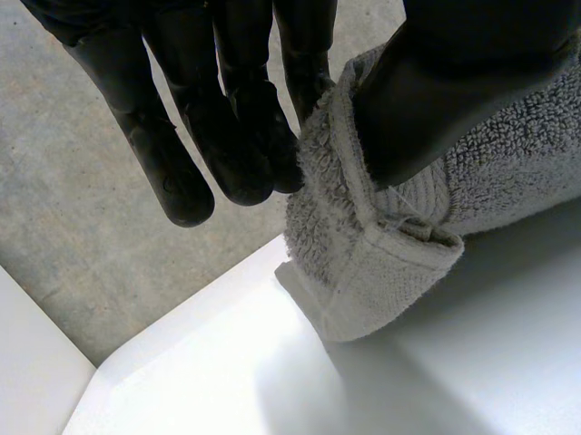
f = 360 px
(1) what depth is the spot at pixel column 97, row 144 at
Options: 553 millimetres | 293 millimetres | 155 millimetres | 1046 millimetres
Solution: 553 millimetres
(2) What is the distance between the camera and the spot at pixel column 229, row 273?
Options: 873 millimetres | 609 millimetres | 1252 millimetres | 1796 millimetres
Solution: 609 millimetres
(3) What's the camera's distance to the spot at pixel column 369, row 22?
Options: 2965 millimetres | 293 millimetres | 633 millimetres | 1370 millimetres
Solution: 633 millimetres
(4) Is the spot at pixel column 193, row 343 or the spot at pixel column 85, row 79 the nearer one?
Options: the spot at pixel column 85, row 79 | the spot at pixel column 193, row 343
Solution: the spot at pixel column 193, row 343
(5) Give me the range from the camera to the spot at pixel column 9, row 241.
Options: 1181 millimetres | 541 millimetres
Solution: 541 millimetres
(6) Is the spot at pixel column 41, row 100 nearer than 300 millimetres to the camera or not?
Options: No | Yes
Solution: No
